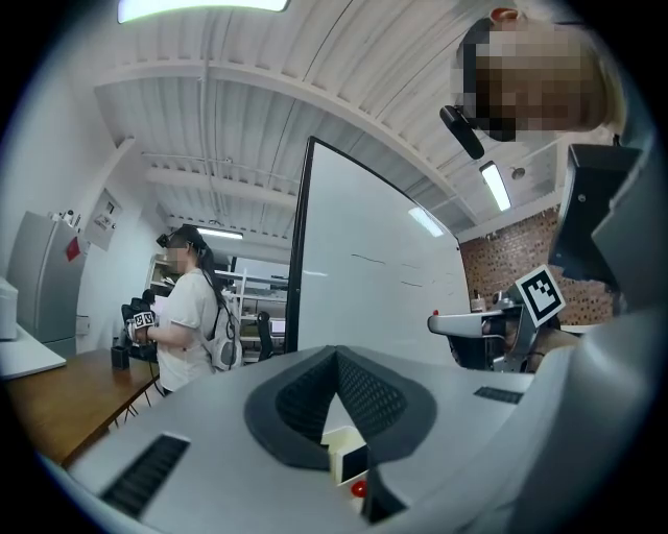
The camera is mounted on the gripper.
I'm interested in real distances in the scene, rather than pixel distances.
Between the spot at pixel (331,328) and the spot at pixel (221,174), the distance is 294.4 centimeters.
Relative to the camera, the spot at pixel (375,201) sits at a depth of 54.4 centimeters.
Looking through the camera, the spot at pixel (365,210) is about 49.8 centimeters away.
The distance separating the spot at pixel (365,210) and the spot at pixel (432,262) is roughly 46.2 centimeters.
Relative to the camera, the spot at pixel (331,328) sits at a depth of 32.5 centimeters.
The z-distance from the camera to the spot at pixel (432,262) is 70.4 centimeters.
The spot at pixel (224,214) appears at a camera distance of 303.0 centimeters.
